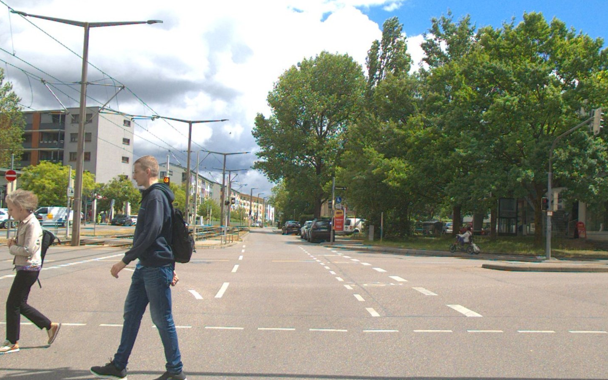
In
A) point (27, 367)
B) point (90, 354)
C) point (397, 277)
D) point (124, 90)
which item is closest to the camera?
point (27, 367)

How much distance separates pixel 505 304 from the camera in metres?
11.7

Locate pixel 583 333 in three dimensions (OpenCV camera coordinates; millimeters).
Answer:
(3634, 1777, 8715)

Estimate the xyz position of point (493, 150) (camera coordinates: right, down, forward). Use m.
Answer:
(10.41, -2.05, 37.24)

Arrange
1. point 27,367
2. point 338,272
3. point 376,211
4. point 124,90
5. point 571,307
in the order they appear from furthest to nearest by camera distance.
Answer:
point 376,211
point 124,90
point 338,272
point 571,307
point 27,367

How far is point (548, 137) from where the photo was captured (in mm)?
34106

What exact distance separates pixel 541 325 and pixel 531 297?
3.51 m

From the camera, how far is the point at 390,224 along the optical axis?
47889 mm

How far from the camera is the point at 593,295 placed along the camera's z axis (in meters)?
13.4

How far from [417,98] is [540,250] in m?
15.4

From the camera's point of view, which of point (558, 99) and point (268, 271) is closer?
point (268, 271)

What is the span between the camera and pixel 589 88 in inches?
1299

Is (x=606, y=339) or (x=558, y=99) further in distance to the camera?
(x=558, y=99)

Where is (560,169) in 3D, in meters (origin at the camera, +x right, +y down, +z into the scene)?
(12.06, -0.91, 31.77)

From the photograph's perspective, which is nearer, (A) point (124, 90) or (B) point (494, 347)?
(B) point (494, 347)

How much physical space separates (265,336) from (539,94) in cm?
3268

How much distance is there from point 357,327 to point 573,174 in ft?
91.2

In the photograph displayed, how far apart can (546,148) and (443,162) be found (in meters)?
7.91

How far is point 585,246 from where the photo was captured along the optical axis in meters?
38.8

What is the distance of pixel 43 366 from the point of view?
6698 mm

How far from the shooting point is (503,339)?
8317 mm

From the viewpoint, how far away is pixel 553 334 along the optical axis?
8733 mm

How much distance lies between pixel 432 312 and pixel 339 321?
5.71 ft
